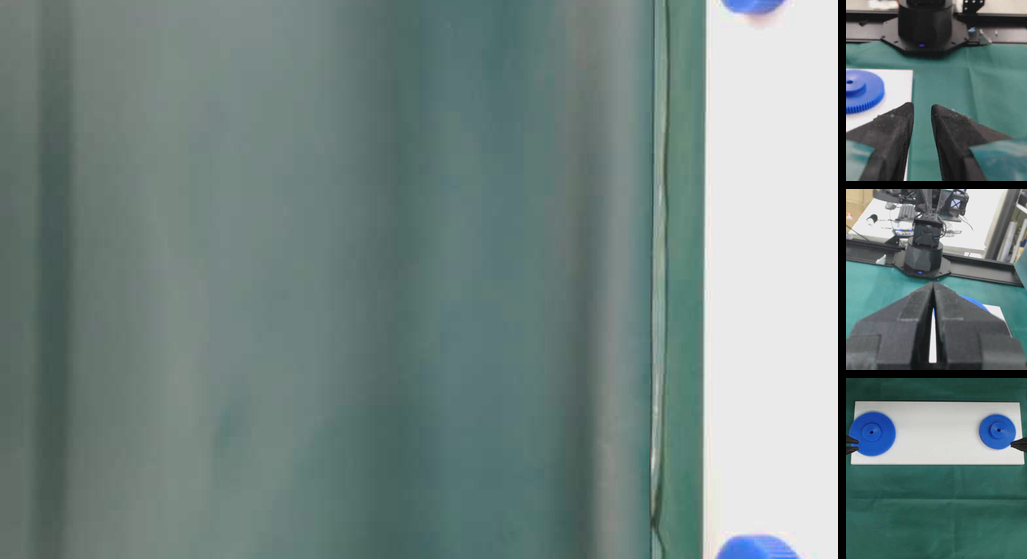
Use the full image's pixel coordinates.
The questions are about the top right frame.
What's the depth of the blue gear at 850,90 in this frame (inches)? A rough figure will do. Spell it out.
Answer: Twenty-one inches
What's the depth of point 924,160 in this frame (inches)? A rough figure will do. Spell it out.
Answer: Eighteen inches
What's the depth of point 958,54 in this frame (inches)? A rough figure will do. Spell it out.
Answer: Twenty-eight inches
What's the depth of point 916,33 in this frame (inches)? A rough figure will do. Spell it out.
Answer: Twenty-eight inches
What's the depth of point 958,10 in this frame (inches)? A rough figure will do. Spell it out.
Answer: Thirty-six inches
